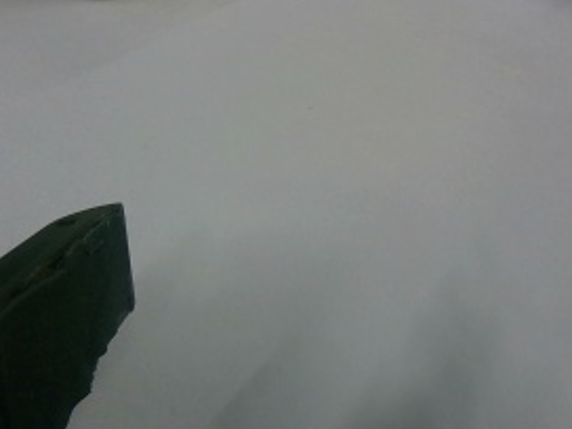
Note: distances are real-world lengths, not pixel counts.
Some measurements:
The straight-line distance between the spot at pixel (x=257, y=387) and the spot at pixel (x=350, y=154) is 10.2 centimeters.
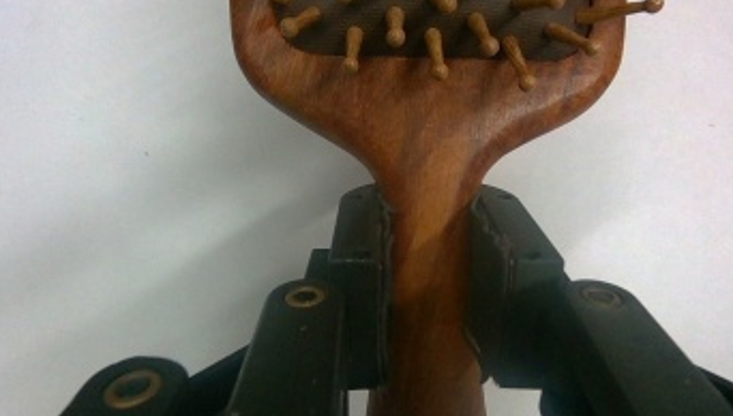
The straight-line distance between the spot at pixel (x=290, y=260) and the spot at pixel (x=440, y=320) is 8.8 centimeters.
